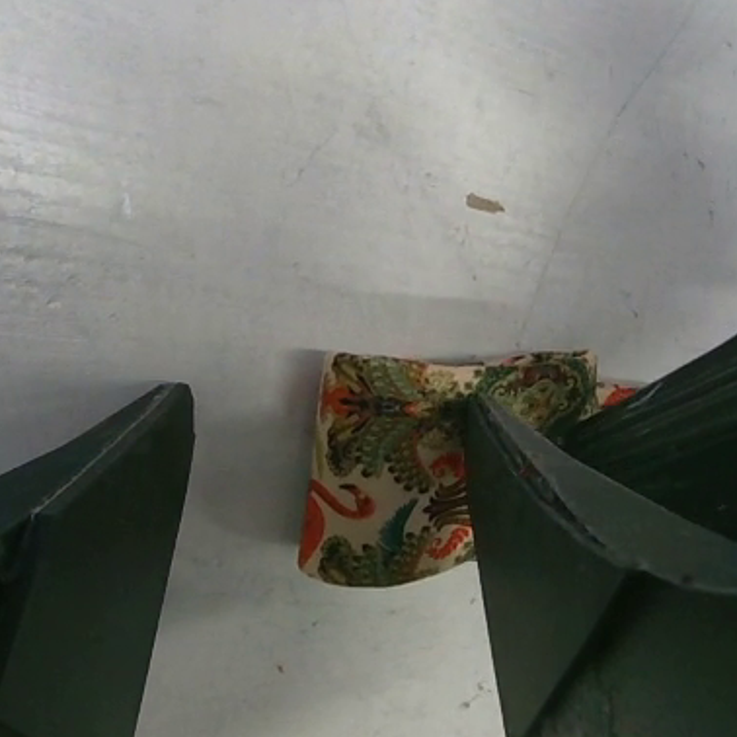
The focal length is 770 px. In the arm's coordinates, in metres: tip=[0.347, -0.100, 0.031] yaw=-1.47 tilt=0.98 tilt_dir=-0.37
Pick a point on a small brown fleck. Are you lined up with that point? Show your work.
Small brown fleck: at (478, 203)
Going straight down, the gripper lands at: (280, 396)
Gap right in the image ≈ 0.055 m
Gap up in the image ≈ 0.044 m
Image right, in the arm's axes = (cos(yaw), sin(yaw)) = (cos(-1.47), sin(-1.47)) = (0.101, -0.995)
Image up, in the arm's axes = (-sin(yaw), cos(yaw)) = (0.995, 0.101)
Move = gap right · image right + gap up · image up = 0.055 · (0.101, -0.995) + 0.044 · (0.995, 0.101) = (0.049, -0.050) m
Goal = tip + move = (0.347, -0.100) + (0.049, -0.050) = (0.396, -0.150) m
Length of the move = √(0.049² + (-0.050)²) = 0.070 m
Lined up (within 0.02 m)? 0.070 ≥ 0.02, so no
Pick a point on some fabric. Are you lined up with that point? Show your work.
Fabric: at (387, 521)
Going straight down, the gripper lands at: (280, 396)
Gap right in the image ≈ 0.015 m
Gap up in the image ≈ -0.026 m
Image right, in the arm's axes = (cos(yaw), sin(yaw)) = (cos(-1.47), sin(-1.47)) = (0.101, -0.995)
Image up, in the arm's axes = (-sin(yaw), cos(yaw)) = (0.995, 0.101)
Move = gap right · image right + gap up · image up = 0.015 · (0.101, -0.995) + (-0.026) · (0.995, 0.101) = (-0.024, -0.018) m
Goal = tip + move = (0.347, -0.100) + (-0.024, -0.018) = (0.323, -0.118) m
Length of the move = √((-0.024)² + (-0.018)²) = 0.030 m
Lined up (within 0.02 m)? 0.030 ≥ 0.02, so no
